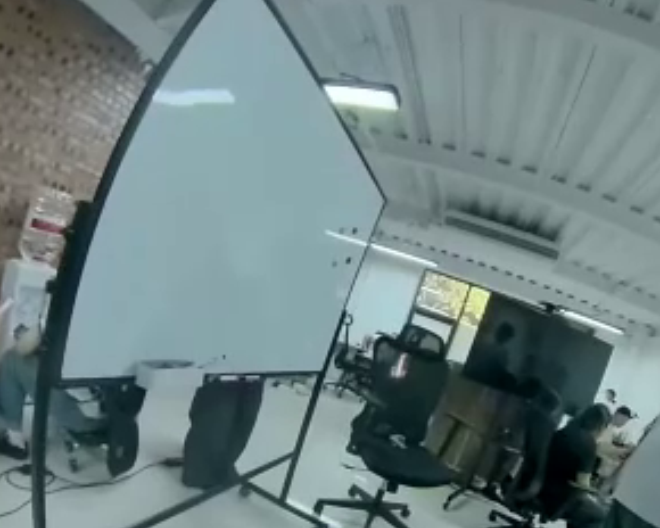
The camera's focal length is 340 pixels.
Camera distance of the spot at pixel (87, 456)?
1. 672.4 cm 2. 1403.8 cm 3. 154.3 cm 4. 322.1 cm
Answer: 3.
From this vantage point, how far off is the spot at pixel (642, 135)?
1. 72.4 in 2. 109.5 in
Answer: 1.
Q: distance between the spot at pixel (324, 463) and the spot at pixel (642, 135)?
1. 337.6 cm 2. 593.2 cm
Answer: 1.
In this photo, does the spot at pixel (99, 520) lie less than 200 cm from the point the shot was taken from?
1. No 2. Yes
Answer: 2.
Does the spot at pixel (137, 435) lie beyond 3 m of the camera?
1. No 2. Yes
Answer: 1.
